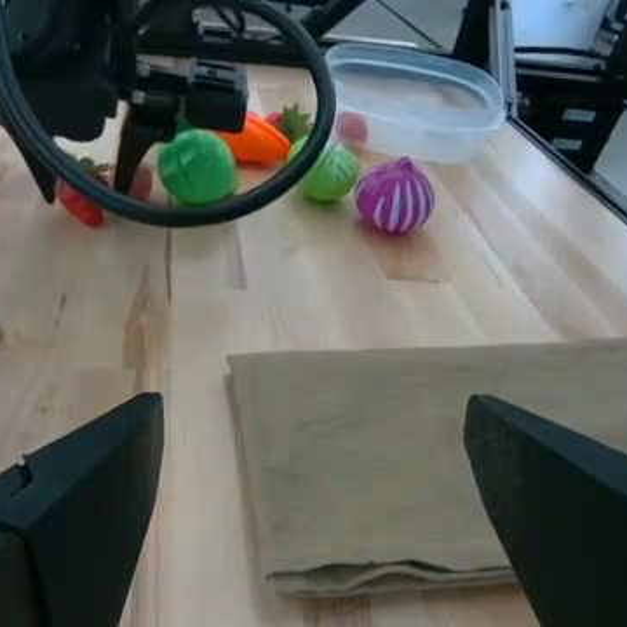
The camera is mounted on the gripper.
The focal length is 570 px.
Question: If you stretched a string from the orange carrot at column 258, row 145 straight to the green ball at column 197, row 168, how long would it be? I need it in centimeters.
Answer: Around 8.4 centimeters.

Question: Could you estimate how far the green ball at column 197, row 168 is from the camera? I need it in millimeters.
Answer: Around 358 millimeters.

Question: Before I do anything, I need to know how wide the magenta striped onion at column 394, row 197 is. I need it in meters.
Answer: Around 0.049 meters.

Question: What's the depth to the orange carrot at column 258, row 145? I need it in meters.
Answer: Around 0.425 meters.

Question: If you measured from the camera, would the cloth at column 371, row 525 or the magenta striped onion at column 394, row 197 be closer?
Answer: The cloth.

